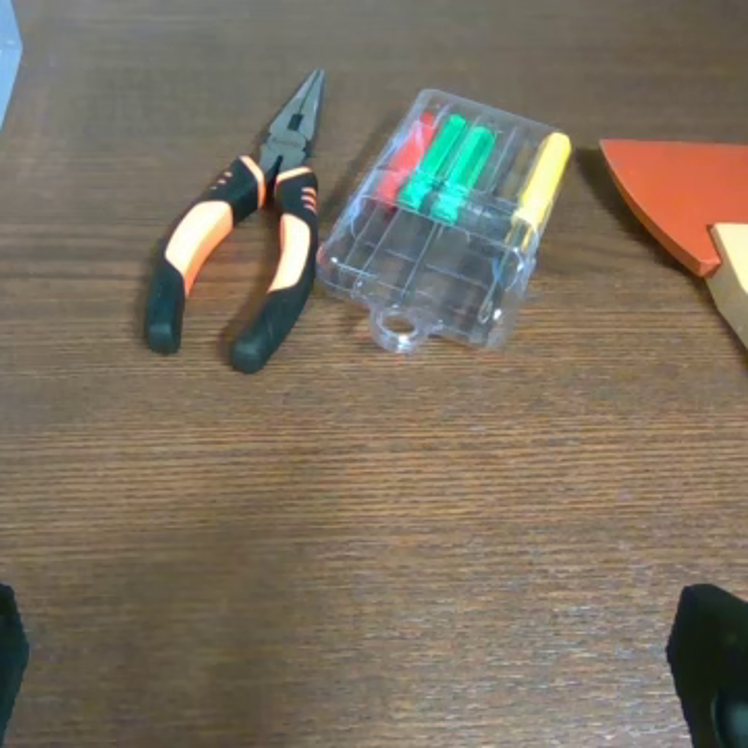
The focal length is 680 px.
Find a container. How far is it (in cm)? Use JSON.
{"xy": [429, 250], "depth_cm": 26.1}
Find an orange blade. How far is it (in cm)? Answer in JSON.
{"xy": [692, 185], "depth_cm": 27.7}
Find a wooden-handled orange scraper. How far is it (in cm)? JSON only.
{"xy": [730, 200], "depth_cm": 27.3}
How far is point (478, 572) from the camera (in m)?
0.198
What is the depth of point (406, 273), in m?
0.257
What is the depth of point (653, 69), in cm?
35.0
